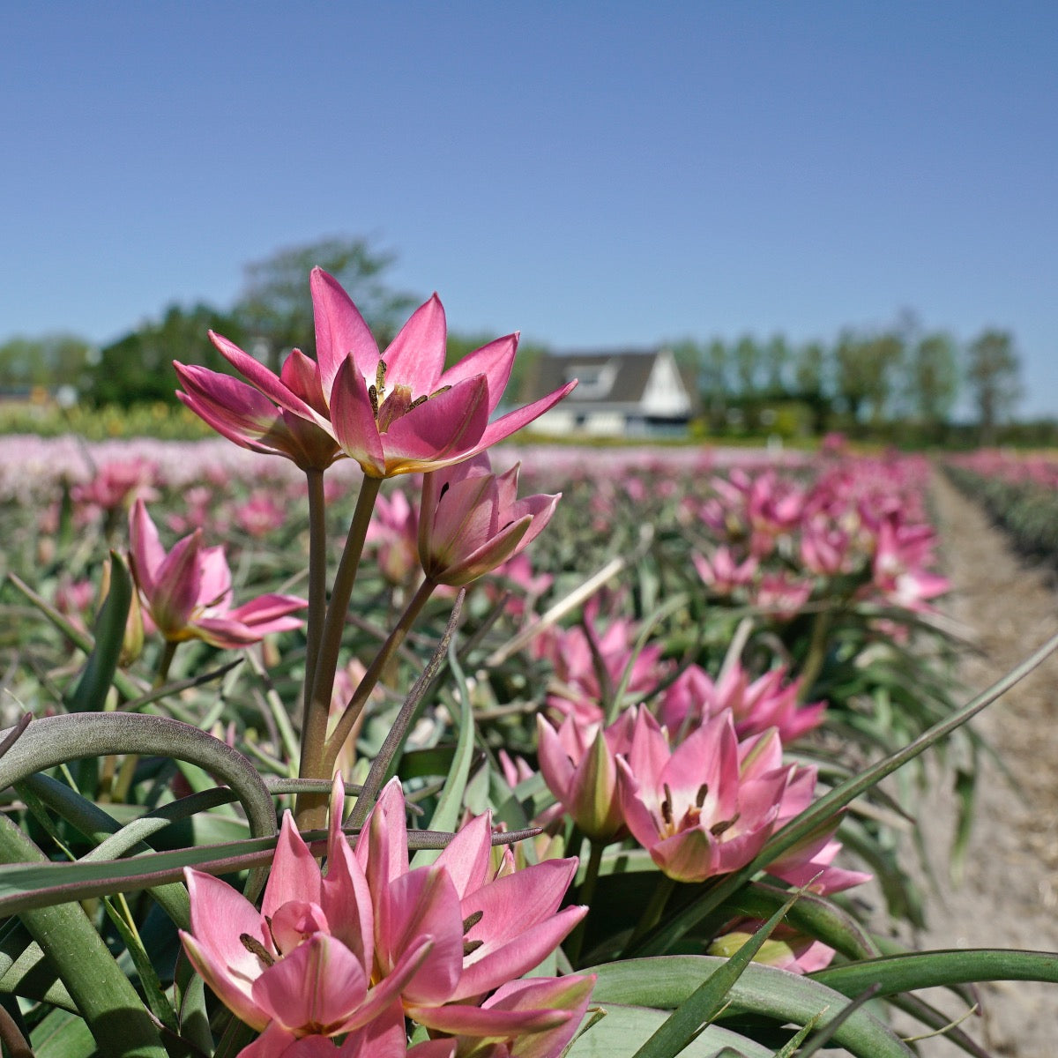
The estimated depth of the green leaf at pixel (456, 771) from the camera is 39.6 centimetres.
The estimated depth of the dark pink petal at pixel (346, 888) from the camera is 30.0 centimetres.
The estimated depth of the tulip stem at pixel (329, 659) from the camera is 34.9 centimetres.
